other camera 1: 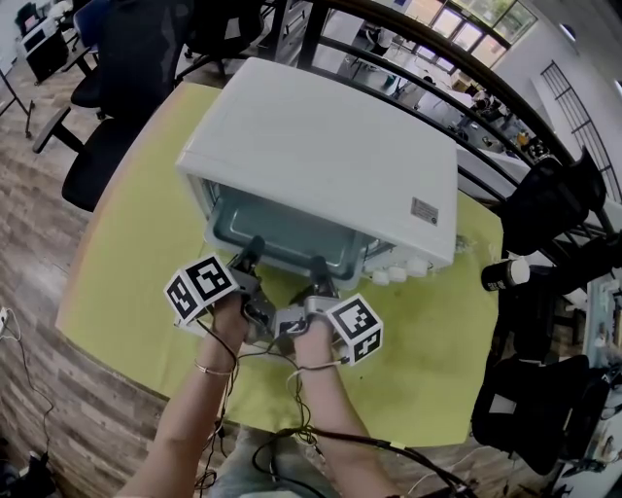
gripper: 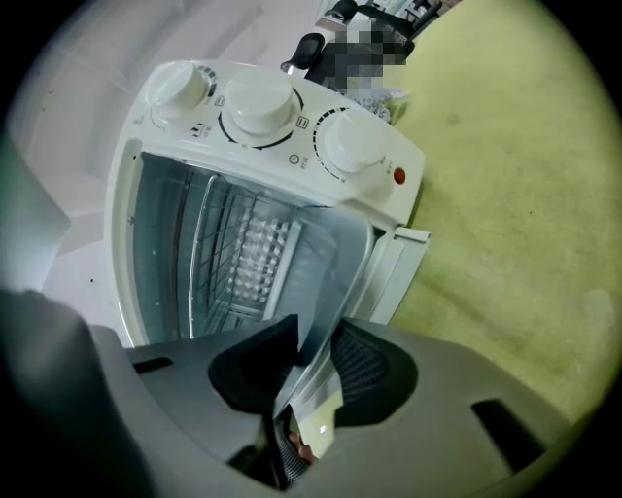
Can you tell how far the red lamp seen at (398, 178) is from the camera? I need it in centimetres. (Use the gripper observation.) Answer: about 9.9 cm
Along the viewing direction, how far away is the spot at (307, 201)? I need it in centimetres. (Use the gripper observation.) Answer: about 11.6 cm
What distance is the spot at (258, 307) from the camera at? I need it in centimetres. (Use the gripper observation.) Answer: about 38.2 cm
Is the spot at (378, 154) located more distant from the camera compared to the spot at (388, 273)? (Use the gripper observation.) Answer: nope
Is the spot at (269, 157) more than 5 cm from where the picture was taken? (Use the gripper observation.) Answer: yep
